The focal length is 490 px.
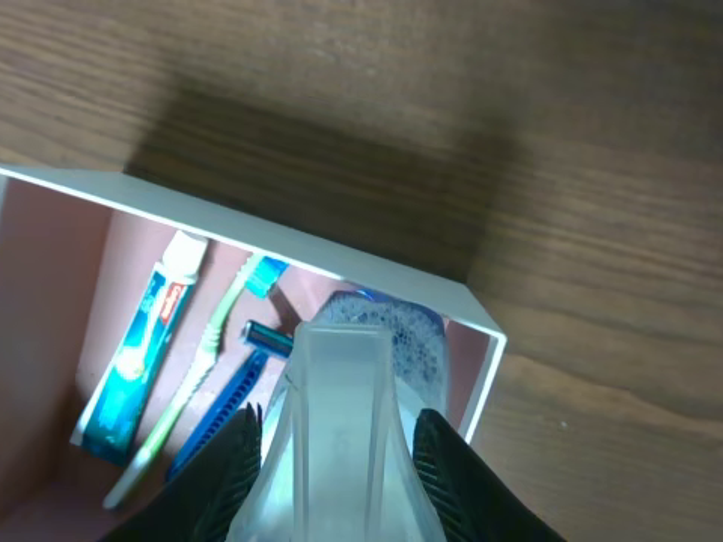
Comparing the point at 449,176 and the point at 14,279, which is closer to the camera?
the point at 14,279

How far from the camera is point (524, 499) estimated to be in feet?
0.874

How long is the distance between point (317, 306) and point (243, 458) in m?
0.175

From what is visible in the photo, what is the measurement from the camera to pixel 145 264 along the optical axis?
0.840ft

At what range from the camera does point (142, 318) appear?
24.2 centimetres

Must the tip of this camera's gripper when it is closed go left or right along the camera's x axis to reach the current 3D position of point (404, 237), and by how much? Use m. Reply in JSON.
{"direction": "right", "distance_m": 0.027}

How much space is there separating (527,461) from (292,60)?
23.9 cm

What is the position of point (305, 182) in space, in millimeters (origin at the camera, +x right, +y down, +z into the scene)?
(-29, -45, 248)

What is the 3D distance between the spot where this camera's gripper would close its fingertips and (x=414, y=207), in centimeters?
16.8

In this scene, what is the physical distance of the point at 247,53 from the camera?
23.9 cm

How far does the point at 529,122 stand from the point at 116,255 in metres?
0.222

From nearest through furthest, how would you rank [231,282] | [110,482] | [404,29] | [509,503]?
[509,503], [404,29], [231,282], [110,482]

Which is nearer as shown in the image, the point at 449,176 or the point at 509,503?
the point at 509,503

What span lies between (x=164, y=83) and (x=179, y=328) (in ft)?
0.422

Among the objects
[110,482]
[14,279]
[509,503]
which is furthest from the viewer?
[110,482]

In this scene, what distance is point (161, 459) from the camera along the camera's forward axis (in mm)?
270

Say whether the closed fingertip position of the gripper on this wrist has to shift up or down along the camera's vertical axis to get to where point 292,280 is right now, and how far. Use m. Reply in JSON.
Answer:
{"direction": "up", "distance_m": 0.029}

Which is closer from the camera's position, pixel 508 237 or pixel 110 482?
pixel 508 237

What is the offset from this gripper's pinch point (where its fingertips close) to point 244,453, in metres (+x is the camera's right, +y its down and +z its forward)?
(-0.014, -0.004, -0.015)

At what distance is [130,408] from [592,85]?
0.284 m

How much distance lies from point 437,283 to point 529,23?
0.423ft

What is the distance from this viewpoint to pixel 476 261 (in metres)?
0.249

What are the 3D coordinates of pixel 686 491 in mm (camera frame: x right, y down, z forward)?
(167, 114, 260)

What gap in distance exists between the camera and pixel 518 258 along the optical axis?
247 millimetres

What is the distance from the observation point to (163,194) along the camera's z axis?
0.734ft

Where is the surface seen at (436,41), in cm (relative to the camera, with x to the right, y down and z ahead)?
(3.5, -11.0, 23.4)

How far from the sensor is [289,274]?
0.252 m
